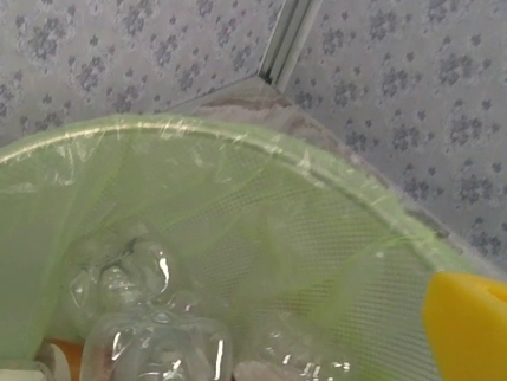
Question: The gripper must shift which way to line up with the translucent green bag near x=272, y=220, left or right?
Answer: right

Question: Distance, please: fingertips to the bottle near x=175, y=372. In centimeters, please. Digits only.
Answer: 12.7

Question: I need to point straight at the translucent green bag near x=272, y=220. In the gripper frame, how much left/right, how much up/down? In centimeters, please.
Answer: right: 4.7; down: 9.3

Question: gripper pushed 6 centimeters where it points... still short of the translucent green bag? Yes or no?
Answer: Yes

